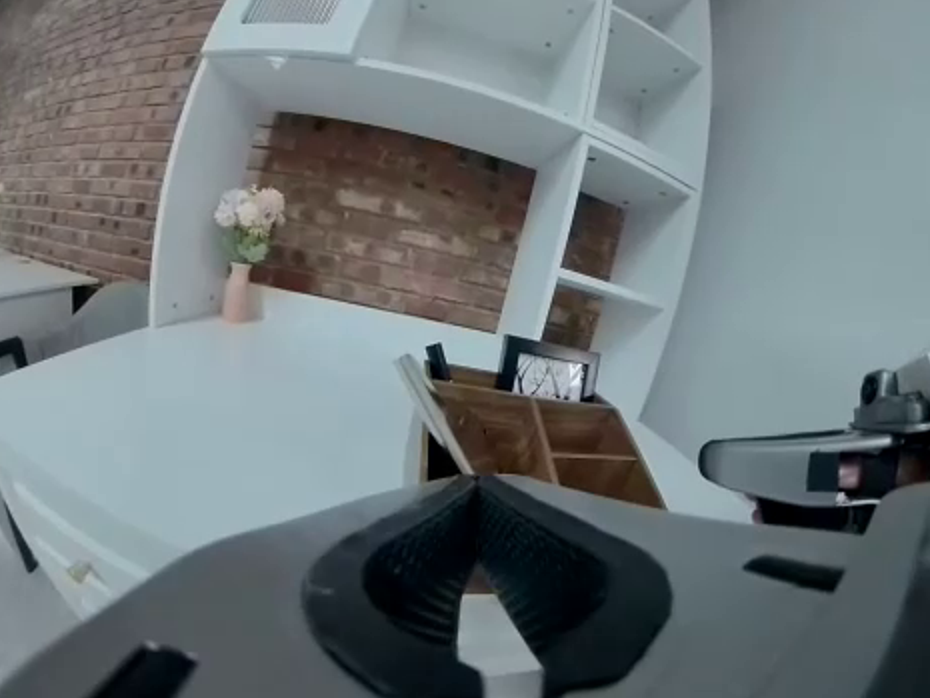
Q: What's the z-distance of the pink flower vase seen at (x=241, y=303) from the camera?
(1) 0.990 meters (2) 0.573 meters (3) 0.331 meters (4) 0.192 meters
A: 2
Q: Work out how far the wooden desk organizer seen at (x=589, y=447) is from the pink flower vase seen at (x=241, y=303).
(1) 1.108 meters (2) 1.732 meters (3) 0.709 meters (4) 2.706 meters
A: 3
